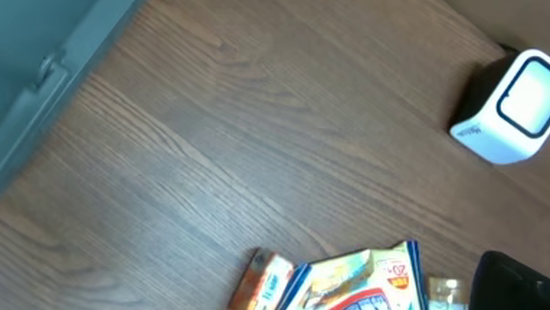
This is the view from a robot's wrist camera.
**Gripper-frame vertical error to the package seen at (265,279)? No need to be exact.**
down by 29 cm

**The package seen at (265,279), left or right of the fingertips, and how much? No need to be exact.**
right by 5 cm

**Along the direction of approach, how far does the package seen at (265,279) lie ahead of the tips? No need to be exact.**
roughly 28 cm

